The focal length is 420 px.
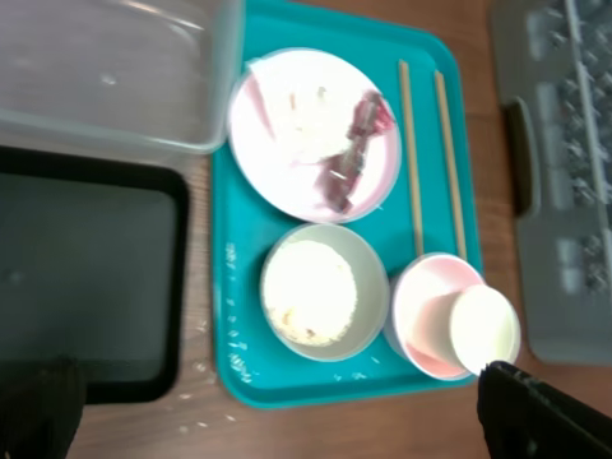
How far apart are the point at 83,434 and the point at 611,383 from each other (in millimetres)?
618

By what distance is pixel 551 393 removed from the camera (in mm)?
78

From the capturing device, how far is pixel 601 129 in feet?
1.887

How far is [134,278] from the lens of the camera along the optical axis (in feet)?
1.143

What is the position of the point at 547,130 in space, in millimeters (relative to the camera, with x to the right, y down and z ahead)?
(286, -118, 506)

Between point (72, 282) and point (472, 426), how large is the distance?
0.431 m

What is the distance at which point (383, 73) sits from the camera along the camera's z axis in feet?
1.619

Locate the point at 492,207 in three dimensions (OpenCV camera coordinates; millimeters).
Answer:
(231, -28, 527)

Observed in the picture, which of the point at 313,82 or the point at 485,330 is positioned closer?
the point at 485,330

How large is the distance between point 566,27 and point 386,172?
0.909ft

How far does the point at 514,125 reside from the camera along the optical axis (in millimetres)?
549

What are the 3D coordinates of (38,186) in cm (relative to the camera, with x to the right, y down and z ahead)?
(-22.3, -3.6, 33.2)

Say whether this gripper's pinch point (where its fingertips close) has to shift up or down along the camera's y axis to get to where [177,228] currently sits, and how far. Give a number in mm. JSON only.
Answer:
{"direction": "up", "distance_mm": 35}

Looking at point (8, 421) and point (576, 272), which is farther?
point (576, 272)

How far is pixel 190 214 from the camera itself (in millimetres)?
361

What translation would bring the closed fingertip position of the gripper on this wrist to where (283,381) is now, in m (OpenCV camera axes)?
(-0.015, 0.108, 0.291)

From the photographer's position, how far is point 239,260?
0.389m

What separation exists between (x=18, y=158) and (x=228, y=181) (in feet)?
0.571

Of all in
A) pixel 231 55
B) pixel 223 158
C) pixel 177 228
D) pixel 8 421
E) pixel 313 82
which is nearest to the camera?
pixel 8 421

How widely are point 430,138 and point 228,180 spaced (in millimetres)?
253

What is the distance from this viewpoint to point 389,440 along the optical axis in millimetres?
418

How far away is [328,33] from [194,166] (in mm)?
240

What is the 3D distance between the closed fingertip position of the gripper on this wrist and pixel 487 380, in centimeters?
4.7

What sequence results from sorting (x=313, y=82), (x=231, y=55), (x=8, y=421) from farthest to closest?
(x=313, y=82) → (x=231, y=55) → (x=8, y=421)

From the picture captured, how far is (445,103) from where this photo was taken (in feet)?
1.695

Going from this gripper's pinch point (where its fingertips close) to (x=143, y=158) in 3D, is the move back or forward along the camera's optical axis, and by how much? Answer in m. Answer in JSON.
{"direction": "forward", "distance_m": 0.226}

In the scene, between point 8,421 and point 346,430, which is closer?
point 8,421
